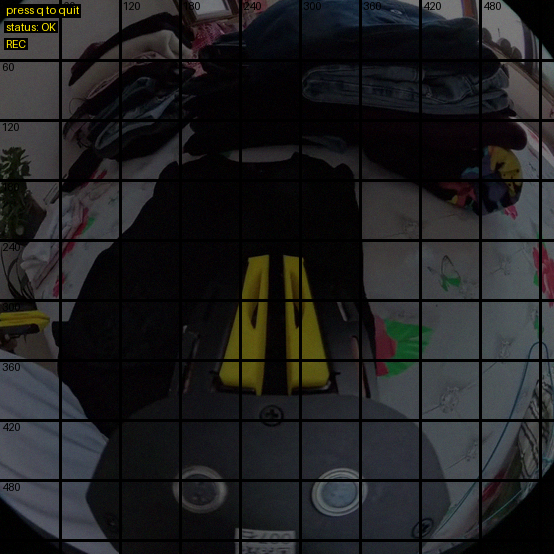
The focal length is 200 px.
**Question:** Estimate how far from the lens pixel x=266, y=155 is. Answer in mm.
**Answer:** 386 mm.

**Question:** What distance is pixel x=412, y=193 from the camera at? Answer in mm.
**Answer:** 288 mm.

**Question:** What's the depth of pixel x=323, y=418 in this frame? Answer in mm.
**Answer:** 46 mm.

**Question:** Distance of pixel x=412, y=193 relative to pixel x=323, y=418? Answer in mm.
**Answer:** 384 mm.

